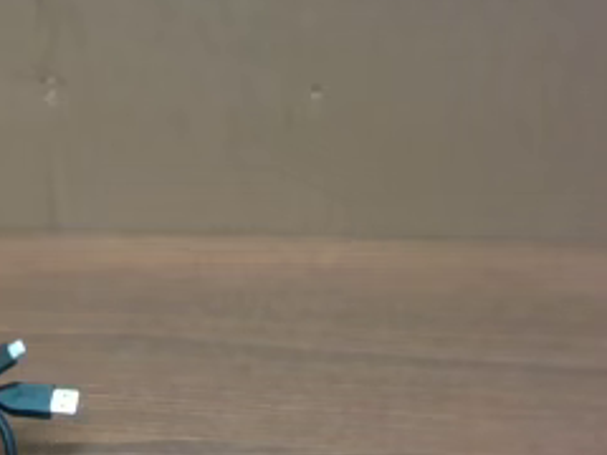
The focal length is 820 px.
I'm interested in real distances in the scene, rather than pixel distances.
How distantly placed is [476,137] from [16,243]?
1.110ft

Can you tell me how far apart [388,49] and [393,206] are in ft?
0.37

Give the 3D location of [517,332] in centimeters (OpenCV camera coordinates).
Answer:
(11.9, 6.2, 51.7)

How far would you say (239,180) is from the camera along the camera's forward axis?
613 millimetres

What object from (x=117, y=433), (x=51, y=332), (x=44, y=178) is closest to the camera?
(x=117, y=433)

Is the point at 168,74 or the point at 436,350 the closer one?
the point at 436,350

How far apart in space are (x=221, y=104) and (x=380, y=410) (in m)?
0.26

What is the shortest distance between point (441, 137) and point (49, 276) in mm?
288

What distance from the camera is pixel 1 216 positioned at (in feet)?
2.01

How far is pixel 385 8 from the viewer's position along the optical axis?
57.5cm

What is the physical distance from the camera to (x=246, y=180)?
613 mm

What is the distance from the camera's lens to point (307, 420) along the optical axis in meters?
0.42

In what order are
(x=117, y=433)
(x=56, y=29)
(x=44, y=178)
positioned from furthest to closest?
1. (x=44, y=178)
2. (x=56, y=29)
3. (x=117, y=433)

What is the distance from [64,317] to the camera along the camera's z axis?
19.72 inches

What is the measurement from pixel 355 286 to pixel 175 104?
7.06 inches

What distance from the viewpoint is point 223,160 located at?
606 millimetres

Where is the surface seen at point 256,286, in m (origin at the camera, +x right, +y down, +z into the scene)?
(-0.032, 0.040, 0.555)

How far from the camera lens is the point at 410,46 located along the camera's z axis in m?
0.58

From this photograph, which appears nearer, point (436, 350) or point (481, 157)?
point (436, 350)

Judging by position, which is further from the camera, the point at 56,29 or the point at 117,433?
the point at 56,29

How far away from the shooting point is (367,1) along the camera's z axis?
57.3 centimetres

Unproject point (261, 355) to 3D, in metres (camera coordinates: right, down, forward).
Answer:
(-0.025, 0.073, 0.474)

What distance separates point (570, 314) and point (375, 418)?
17.0 centimetres
